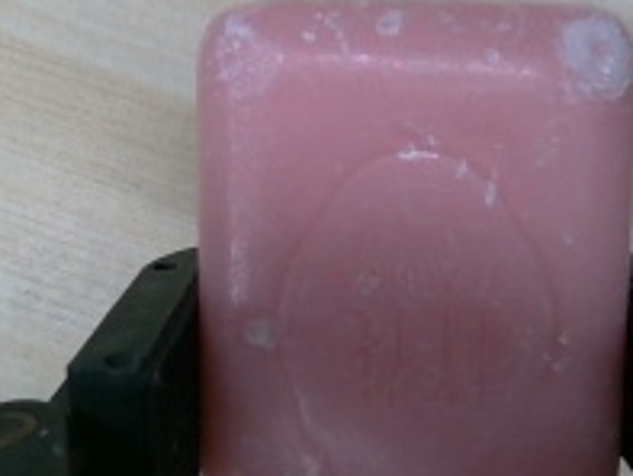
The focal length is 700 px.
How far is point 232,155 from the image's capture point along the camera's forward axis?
0.078 m

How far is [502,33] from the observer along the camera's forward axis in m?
0.076

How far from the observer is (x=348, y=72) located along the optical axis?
76 millimetres

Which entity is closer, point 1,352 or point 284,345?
point 284,345

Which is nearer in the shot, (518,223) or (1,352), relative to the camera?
(518,223)

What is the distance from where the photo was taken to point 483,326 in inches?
3.03

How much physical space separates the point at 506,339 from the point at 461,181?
0.018 metres

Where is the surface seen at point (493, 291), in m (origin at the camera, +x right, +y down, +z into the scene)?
(0.020, 0.006, 0.077)

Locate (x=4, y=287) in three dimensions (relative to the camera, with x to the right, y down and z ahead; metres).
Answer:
(-0.064, 0.010, 0.145)

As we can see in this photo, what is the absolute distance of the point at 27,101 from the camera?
140 millimetres

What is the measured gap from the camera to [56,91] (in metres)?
0.139

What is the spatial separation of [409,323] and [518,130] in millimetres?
24

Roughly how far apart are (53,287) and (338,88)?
9.2 cm

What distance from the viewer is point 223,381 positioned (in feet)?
0.267

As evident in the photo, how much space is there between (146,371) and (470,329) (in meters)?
0.035

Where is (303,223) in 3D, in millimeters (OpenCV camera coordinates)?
(-1, -2, 77)

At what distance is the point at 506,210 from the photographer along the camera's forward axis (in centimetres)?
7.6

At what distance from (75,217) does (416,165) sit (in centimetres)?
8.9

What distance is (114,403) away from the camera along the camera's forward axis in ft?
0.226
